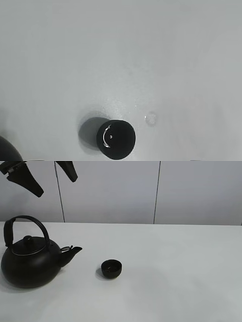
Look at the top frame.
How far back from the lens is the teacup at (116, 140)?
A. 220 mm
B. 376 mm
B
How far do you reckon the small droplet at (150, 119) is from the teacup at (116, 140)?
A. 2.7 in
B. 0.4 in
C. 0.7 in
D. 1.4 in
A
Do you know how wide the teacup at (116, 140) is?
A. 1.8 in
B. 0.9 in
A
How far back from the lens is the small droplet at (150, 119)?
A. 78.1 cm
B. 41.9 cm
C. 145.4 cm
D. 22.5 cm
B
